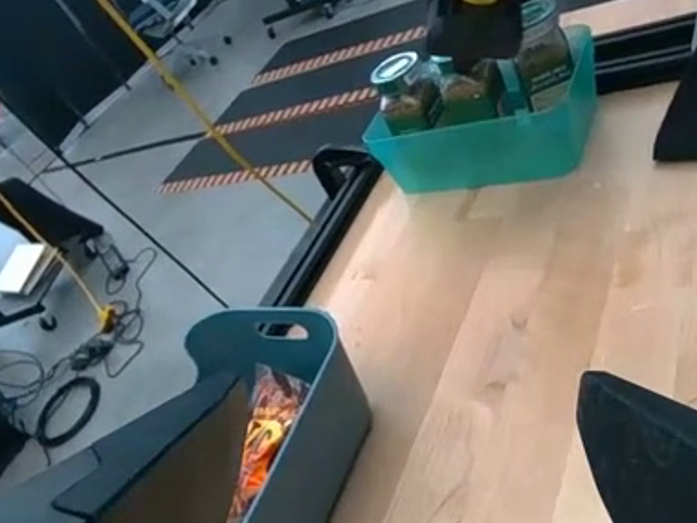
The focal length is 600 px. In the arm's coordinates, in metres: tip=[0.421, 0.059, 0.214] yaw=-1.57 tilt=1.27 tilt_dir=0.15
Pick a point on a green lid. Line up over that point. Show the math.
Green lid: pixel (389, 74)
Where the gripper would land: below the image
Error right in the image ~ -0.022 m
Error up in the image ~ 0.441 m
Image right, in the arm's axes = (cos(yaw), sin(yaw)) = (cos(-1.57), sin(-1.57)) = (0.001, -1.000)
Image up, in the arm's axes = (-sin(yaw), cos(yaw)) = (1.000, 0.001)
Move = error right * image right + error up * image up = -0.022 * (0.001, -1.000) + 0.441 * (1.000, 0.001) = (0.441, 0.022) m
Goal = tip + move = (0.421, 0.059) + (0.441, 0.022) = (0.862, 0.081) m
Distance to move = sqrt(0.441**2 + 0.022**2) = 0.442 m
Lined up already (within 0.02 m)? 0.442 >= 0.02, so no
